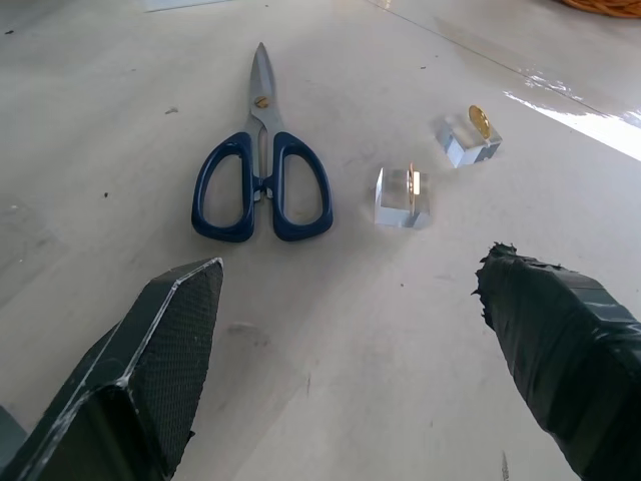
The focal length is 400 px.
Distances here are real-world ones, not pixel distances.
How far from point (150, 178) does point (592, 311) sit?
0.751 feet

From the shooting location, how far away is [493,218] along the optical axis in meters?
0.238

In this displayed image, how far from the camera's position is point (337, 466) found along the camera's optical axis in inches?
6.54

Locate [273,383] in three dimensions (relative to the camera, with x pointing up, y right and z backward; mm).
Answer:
(-66, -19, -182)

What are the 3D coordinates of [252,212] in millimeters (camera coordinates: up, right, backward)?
(15, -35, -223)

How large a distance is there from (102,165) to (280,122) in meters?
0.115

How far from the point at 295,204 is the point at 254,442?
126 millimetres

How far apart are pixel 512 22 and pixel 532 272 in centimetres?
36.8

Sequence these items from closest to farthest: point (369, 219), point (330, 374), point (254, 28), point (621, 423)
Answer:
point (621, 423), point (330, 374), point (369, 219), point (254, 28)

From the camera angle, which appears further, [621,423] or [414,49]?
[414,49]

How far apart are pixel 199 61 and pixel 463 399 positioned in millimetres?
282

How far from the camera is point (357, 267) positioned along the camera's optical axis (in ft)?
0.708

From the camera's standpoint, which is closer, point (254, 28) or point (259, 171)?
point (259, 171)

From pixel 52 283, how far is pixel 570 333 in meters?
0.223

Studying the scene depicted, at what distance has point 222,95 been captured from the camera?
0.275 meters

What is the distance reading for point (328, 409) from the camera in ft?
0.584

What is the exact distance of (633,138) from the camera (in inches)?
11.31

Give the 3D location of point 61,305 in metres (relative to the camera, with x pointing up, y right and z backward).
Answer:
(-0.032, -0.126, -0.195)

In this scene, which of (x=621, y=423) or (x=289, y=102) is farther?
(x=289, y=102)

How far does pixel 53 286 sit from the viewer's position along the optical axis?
199 millimetres

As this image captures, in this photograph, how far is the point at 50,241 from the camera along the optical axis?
21.2 centimetres

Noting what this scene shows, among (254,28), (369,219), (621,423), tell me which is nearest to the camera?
(621,423)

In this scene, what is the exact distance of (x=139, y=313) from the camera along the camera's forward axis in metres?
0.069
